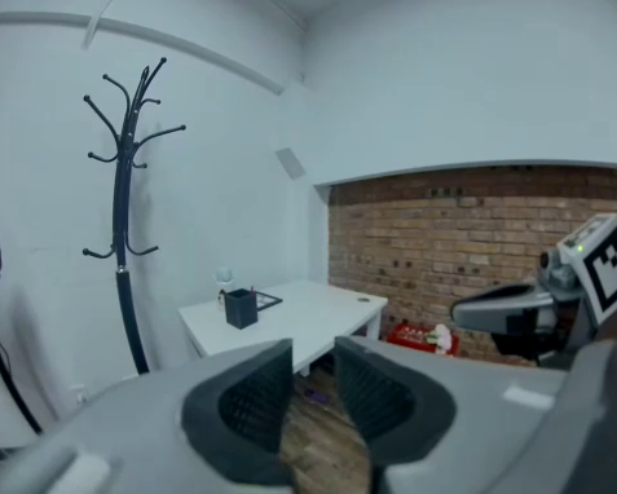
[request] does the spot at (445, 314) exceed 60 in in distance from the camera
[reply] no
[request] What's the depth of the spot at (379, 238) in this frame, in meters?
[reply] about 1.132 m
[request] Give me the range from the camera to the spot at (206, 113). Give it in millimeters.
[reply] about 836 mm
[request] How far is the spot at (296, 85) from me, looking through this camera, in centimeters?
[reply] about 109.9 cm
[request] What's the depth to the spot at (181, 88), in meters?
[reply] about 0.715 m
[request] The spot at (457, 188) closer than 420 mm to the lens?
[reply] no
